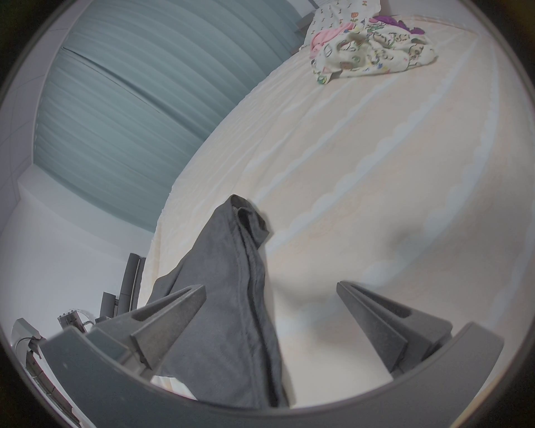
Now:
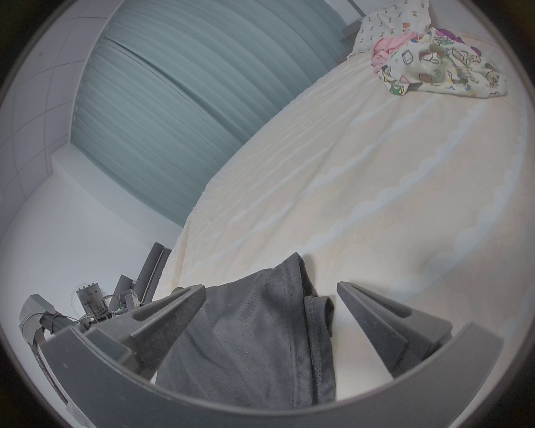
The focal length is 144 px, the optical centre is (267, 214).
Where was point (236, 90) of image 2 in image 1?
[193, 89]
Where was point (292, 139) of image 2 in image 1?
[240, 133]
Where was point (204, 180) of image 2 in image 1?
[170, 182]
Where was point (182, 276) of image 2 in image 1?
[159, 270]
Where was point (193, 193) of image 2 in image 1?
[160, 196]
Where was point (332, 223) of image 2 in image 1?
[257, 191]
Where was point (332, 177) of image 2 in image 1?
[261, 160]
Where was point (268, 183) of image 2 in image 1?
[220, 173]
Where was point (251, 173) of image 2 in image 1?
[209, 167]
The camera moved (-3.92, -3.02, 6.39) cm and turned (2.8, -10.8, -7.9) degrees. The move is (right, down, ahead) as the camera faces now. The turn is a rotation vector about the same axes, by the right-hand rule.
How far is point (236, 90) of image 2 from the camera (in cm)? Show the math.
Match in image 1: (193, 89)
Lens distortion: too large to triangulate
Depth by eye: about 104.8 cm
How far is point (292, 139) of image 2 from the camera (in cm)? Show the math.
Match in image 1: (240, 133)
Lens distortion: too large to triangulate
Depth by eye: about 37.4 cm
